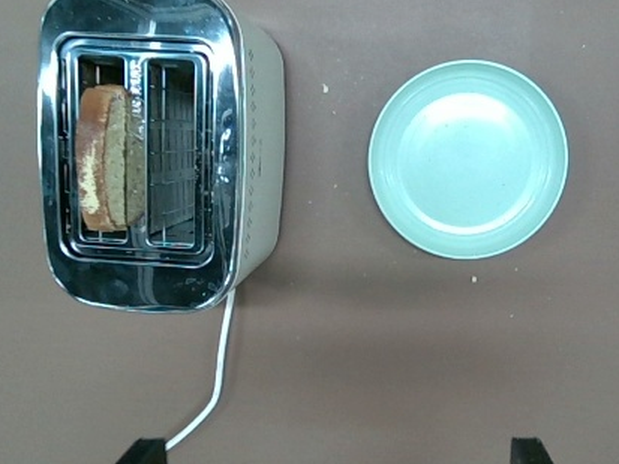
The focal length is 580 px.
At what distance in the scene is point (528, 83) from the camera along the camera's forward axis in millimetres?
545

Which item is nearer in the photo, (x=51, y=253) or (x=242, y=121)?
(x=242, y=121)

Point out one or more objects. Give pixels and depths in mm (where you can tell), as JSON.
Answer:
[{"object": "toaster", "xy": [158, 147], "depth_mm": 460}, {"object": "white power cord", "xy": [218, 391]}, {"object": "bread slice", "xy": [108, 157], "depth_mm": 413}]

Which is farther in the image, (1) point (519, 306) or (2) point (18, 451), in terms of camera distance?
(2) point (18, 451)

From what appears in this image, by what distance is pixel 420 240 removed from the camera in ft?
1.94

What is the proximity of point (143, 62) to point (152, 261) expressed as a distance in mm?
147

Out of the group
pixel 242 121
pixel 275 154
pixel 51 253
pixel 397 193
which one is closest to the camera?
pixel 242 121

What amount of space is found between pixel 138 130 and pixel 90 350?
0.34 metres

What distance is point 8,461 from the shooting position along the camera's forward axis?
2.384 feet

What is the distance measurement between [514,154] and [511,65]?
9.1 centimetres

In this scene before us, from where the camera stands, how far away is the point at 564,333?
23.72 inches

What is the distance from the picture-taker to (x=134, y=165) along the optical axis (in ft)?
1.46

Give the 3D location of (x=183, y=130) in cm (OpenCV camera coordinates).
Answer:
(-10.0, -8.2, 48.2)

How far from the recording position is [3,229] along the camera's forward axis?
2.222 feet

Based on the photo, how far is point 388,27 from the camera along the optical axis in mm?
579

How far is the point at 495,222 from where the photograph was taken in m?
0.59

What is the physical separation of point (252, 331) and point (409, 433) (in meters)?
0.21

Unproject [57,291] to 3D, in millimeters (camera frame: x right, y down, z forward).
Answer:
(-277, 66, 680)
